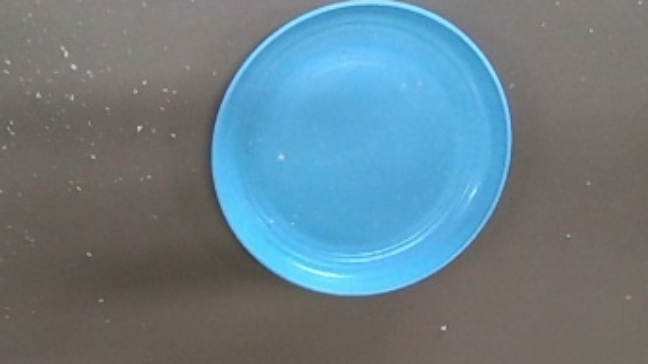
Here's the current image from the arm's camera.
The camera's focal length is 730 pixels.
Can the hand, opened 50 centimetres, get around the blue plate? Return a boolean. True
